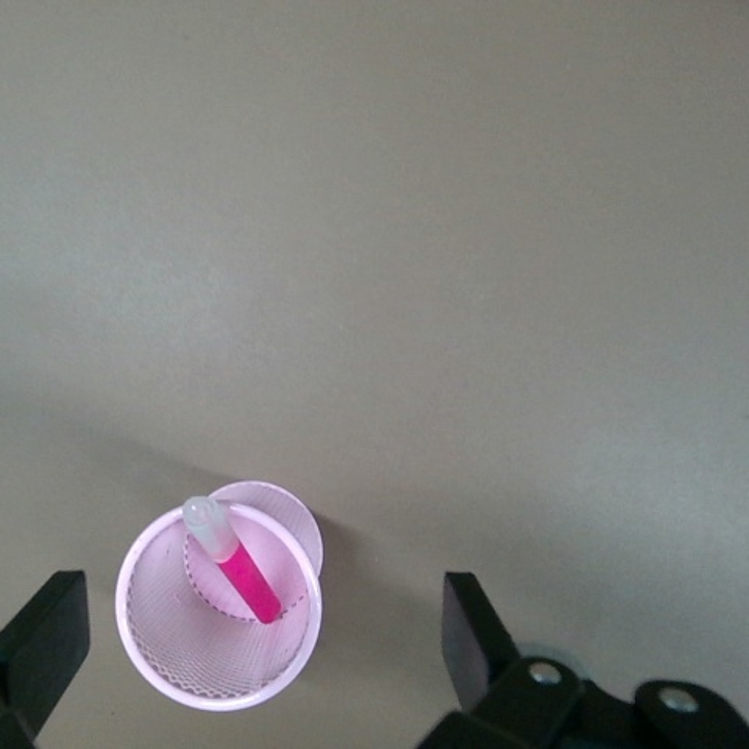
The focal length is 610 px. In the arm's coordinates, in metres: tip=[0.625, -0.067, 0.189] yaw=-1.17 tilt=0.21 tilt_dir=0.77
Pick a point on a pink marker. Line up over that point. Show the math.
Pink marker: pixel (230, 562)
Spot straight below the gripper: (297, 550)
Gap right in the picture ≈ -0.031 m
Gap up in the picture ≈ -0.007 m
Picture right, in the arm's axes = (cos(yaw), sin(yaw)) = (cos(-1.17), sin(-1.17)) = (0.390, -0.921)
Picture up, in the arm's axes = (-sin(yaw), cos(yaw)) = (0.921, 0.390)
Move = gap right × picture right + gap up × picture up = -0.031 × (0.390, -0.921) + (-0.007) × (0.921, 0.390) = (-0.019, 0.026) m
New position = tip + move = (0.625, -0.067) + (-0.019, 0.026) = (0.606, -0.041) m
Length of the move = √((-0.019)² + 0.026²) = 0.032 m
Already lined up (within 0.02 m)? 0.032 ≥ 0.02, so no
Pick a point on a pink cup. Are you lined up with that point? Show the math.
Pink cup: pixel (219, 617)
Spot straight below the gripper: (297, 550)
Gap right in the picture ≈ -0.053 m
Gap up in the picture ≈ -0.051 m
Picture right, in the arm's axes = (cos(yaw), sin(yaw)) = (cos(-1.17), sin(-1.17)) = (0.390, -0.921)
Picture up, in the arm's axes = (-sin(yaw), cos(yaw)) = (0.921, 0.390)
Move = gap right × picture right + gap up × picture up = -0.053 × (0.390, -0.921) + (-0.051) × (0.921, 0.390) = (-0.068, 0.029) m
New position = tip + move = (0.625, -0.067) + (-0.068, 0.029) = (0.557, -0.038) m
Length of the move = √((-0.068)² + 0.029²) = 0.074 m
Lined up (within 0.02 m)? 0.074 ≥ 0.02, so no
